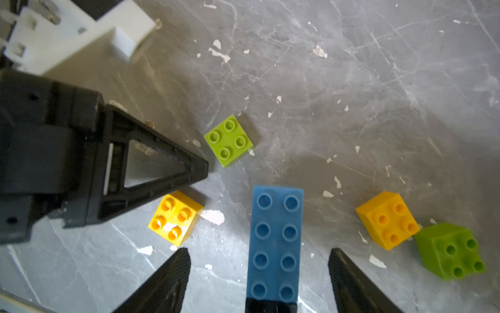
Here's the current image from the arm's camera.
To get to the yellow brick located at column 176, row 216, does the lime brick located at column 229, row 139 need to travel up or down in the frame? Down
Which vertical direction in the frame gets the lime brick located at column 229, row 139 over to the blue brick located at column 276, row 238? Down
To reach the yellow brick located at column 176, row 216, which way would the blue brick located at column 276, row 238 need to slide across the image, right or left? Left
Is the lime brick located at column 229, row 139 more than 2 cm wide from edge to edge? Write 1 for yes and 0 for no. 1
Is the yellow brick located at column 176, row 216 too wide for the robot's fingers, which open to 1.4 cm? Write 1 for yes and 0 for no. 1
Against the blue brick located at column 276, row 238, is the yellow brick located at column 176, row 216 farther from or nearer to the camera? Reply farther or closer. Farther
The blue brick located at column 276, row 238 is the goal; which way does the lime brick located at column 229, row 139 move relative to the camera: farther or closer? Closer
